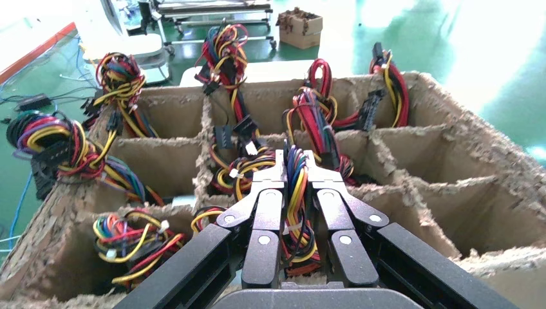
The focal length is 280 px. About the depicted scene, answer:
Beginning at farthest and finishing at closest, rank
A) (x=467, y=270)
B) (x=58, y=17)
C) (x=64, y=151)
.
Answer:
(x=58, y=17), (x=64, y=151), (x=467, y=270)

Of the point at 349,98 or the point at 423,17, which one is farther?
the point at 423,17

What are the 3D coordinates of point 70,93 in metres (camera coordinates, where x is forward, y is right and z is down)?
(2.372, -1.753, -0.546)

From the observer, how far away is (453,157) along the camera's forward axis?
1.027ft

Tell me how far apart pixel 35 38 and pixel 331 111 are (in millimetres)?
4004

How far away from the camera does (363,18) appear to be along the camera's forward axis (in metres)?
3.71

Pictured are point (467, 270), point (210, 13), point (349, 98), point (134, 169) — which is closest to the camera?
point (467, 270)

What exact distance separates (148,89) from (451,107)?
1.188ft

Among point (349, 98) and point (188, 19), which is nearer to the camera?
point (349, 98)

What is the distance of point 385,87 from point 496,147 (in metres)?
0.15

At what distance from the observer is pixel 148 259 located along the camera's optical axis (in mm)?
179

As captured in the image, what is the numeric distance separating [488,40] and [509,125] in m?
1.74

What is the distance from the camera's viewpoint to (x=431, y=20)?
368.1 cm

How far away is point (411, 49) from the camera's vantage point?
2996 mm

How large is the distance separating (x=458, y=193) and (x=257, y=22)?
3538mm

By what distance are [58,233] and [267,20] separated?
3.55m

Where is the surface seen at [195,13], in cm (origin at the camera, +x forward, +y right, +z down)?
(265.3, -76.4, -136.3)

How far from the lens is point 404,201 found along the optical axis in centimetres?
24.7

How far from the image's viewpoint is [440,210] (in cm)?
26.9

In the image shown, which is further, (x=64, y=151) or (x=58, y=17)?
(x=58, y=17)

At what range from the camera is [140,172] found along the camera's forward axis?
0.32 meters

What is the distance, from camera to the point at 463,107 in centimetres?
30.8

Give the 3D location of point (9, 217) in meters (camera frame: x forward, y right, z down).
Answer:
(1.391, -1.329, 0.302)
